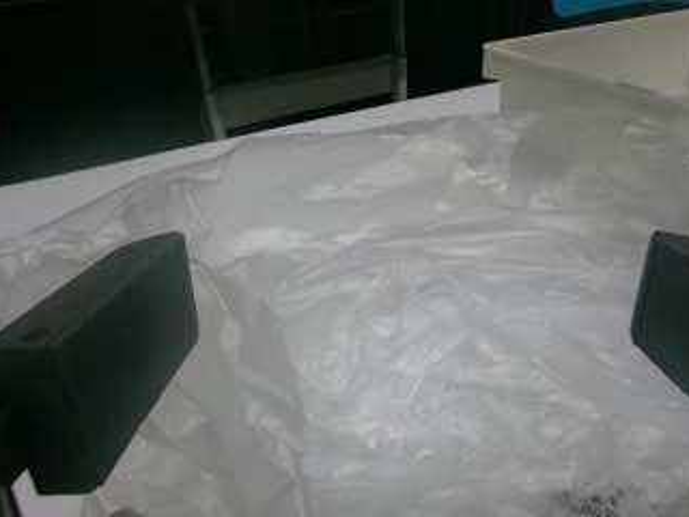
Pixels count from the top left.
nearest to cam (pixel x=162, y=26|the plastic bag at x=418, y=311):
The plastic bag at x=418, y=311
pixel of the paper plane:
No paper plane in this image
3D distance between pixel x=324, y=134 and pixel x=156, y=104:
1.74 metres
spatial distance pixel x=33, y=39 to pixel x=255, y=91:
0.70 metres
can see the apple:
No
